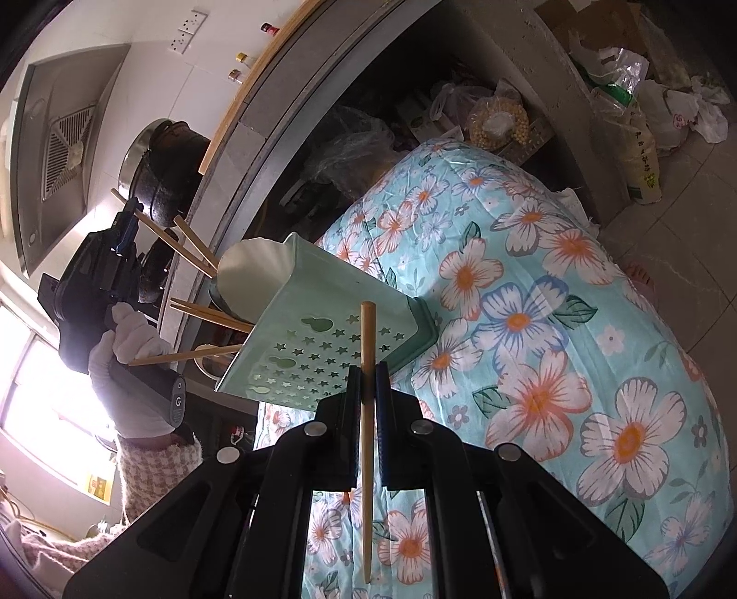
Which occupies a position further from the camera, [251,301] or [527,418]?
[251,301]

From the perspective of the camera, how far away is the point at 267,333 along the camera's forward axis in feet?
0.675

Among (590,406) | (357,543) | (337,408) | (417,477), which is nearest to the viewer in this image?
(417,477)

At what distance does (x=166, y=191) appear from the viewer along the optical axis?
513 millimetres

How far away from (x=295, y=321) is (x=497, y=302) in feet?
0.488

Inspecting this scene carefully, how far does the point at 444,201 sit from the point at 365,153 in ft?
0.989

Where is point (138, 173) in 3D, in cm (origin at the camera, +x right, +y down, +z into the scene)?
(-54.4, -31.3, 46.1)

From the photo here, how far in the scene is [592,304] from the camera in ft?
0.429

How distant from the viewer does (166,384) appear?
183 mm

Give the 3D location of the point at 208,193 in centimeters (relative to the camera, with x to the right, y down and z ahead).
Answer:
(-26.9, -19.1, 40.5)

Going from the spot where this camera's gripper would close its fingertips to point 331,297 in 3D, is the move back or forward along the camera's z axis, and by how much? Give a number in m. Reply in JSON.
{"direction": "forward", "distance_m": 0.063}

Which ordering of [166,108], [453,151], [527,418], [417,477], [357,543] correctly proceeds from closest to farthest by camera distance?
[417,477], [527,418], [357,543], [453,151], [166,108]

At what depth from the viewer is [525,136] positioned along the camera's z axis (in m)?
0.406

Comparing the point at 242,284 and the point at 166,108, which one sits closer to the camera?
the point at 242,284

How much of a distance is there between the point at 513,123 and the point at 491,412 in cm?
50.0

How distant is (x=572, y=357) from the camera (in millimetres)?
134

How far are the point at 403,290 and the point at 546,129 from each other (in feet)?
1.573

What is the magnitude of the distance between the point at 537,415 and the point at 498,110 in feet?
1.762

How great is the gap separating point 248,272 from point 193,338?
0.703 m

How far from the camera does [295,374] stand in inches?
10.02

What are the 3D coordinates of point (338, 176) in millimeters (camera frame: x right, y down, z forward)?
(-59, -288, 592)

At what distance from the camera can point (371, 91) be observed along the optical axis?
26.64 inches

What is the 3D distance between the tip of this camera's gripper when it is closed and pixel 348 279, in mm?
99

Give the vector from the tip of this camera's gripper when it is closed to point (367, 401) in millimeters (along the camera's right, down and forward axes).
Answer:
(0, 3, -18)

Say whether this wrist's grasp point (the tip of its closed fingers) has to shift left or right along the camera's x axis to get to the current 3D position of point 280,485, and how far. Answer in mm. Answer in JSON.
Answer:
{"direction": "left", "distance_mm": 21}

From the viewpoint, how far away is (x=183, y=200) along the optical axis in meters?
0.558
